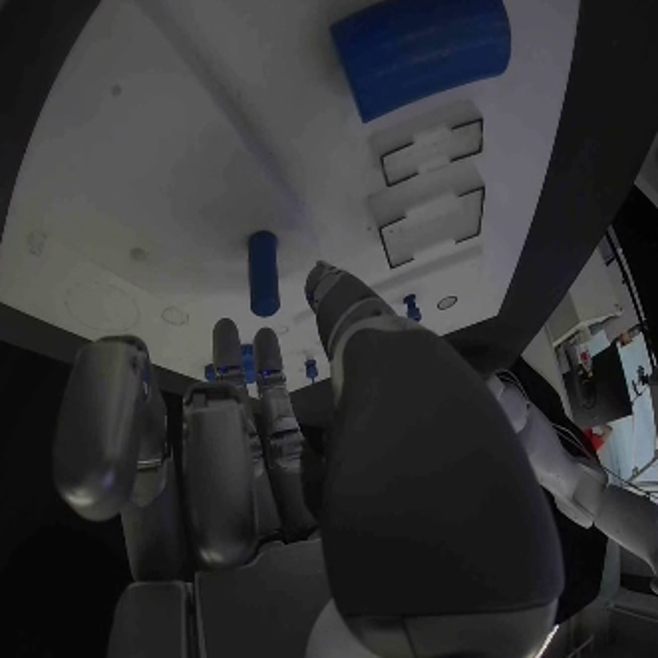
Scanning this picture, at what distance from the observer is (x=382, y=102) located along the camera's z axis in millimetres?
83

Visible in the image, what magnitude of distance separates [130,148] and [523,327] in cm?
51.1

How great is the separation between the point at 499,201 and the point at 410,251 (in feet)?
0.253

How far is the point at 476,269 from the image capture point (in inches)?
9.09

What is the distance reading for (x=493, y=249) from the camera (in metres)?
0.211

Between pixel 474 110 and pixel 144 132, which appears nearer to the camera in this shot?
pixel 144 132

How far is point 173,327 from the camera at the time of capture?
208mm

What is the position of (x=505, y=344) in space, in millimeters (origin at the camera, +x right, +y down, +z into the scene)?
(332, 14, 441)

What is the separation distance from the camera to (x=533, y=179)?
5.98 inches

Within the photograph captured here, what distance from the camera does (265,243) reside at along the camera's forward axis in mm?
146

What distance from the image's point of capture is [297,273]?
0.182 m

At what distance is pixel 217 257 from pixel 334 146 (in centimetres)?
8.5

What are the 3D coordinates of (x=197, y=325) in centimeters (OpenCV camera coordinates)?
(-11.1, -0.5, 21.3)

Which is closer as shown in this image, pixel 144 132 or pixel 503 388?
pixel 144 132

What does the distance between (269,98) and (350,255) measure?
0.352ft

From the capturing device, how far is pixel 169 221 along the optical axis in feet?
0.409

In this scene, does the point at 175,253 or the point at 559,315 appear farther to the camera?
the point at 559,315

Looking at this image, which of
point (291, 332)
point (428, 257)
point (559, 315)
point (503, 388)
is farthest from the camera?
point (559, 315)

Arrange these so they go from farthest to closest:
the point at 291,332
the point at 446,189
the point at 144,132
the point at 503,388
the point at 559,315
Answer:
the point at 559,315 > the point at 503,388 > the point at 291,332 > the point at 446,189 > the point at 144,132

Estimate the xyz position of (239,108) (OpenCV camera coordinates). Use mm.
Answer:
(-38, -79, 102)

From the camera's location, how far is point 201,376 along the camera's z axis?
0.296 meters

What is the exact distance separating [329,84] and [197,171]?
0.066m

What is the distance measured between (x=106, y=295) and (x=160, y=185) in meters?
0.098
